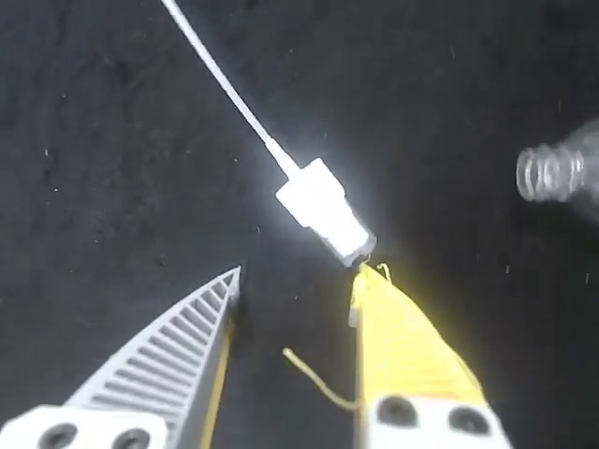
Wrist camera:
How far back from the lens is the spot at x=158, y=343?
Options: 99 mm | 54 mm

99 mm

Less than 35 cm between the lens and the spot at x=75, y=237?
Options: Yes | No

Yes

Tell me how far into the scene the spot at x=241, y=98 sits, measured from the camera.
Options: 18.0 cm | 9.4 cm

18.0 cm

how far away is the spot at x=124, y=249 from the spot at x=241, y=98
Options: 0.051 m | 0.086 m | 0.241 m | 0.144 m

0.086 m

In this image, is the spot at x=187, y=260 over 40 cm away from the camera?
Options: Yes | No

No

